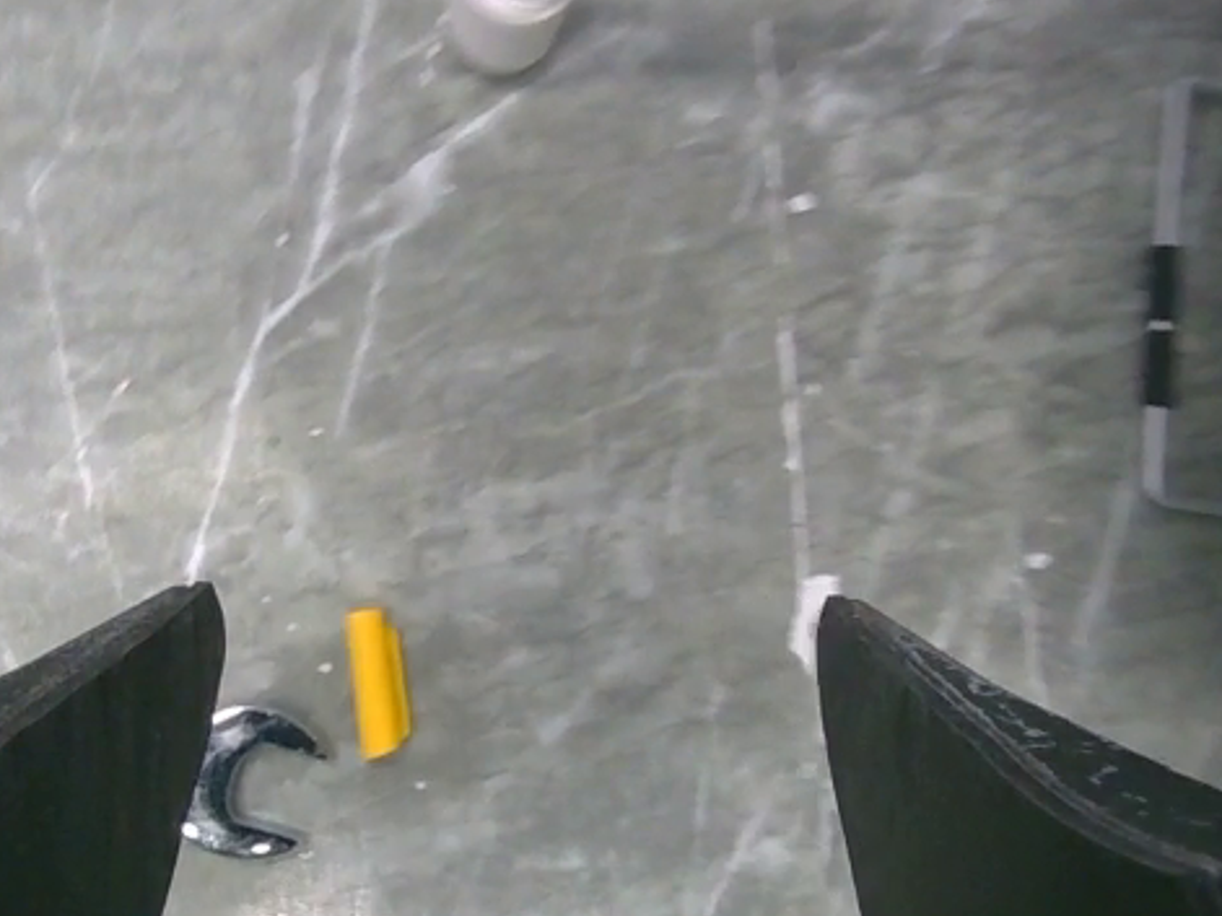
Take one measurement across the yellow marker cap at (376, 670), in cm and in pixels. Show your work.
Actual span ≈ 4.2 cm
Edges: (368, 607), (388, 754)
Apparent span = √((388 − 368)² + (754 − 607)²) = 148 px
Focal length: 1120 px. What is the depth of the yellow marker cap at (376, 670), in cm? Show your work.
Distance = focal length × actual span / apparent span = 1120 × 4.2 / 148 = 31.8 cm
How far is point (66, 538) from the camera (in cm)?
31.2
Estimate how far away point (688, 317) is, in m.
0.353
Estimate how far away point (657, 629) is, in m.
0.345
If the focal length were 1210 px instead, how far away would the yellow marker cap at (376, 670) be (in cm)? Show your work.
Distance = focal length × actual span / apparent span = 1210 × 4.2 / 148 = 34.3 cm
